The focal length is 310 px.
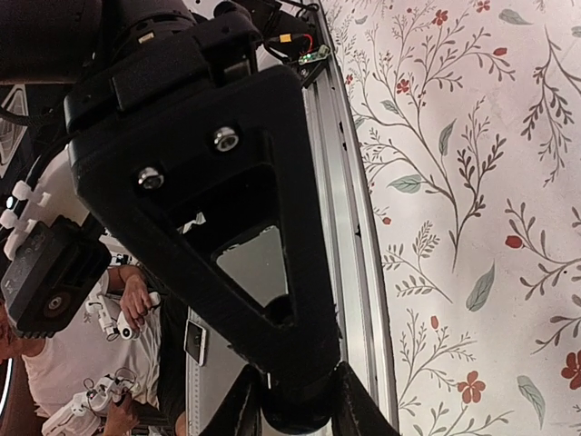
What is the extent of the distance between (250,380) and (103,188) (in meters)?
0.065

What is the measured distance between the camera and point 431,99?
214 mm

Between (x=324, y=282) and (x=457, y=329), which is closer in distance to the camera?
(x=324, y=282)

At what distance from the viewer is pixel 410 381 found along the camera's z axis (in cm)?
17.4

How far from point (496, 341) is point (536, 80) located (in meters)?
0.158

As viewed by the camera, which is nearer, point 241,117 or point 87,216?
point 241,117

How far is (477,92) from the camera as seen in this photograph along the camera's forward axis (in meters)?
0.177

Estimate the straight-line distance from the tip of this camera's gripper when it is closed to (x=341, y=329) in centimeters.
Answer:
16.1

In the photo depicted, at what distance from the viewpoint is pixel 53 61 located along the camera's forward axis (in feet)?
0.326

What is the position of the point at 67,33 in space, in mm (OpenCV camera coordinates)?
(-99, -81, 96)

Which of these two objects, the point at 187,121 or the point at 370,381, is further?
the point at 370,381

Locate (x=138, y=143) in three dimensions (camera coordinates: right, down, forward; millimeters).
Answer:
(-36, -17, 66)

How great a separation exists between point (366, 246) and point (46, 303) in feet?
0.717

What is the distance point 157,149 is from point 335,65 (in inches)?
13.63

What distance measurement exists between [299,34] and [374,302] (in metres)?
0.369

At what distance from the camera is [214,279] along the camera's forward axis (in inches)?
2.76

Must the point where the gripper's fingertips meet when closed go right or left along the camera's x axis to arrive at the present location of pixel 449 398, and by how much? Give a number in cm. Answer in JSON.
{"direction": "right", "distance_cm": 9.3}

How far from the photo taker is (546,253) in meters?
0.122

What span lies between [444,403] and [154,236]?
0.183 meters

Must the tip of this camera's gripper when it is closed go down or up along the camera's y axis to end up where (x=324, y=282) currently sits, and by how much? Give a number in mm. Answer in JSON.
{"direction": "up", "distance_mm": 37}

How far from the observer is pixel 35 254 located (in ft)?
0.291

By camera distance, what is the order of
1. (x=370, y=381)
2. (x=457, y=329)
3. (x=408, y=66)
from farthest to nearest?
(x=408, y=66)
(x=370, y=381)
(x=457, y=329)

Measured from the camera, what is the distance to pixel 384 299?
0.215m

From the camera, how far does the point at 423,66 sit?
8.91 inches

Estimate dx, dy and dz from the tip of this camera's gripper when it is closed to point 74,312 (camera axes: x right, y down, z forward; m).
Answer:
(-0.100, -0.009, 0.019)

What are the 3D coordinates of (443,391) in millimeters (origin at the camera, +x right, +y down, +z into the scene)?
(92, 106, 152)

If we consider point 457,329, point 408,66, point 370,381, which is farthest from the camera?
point 408,66
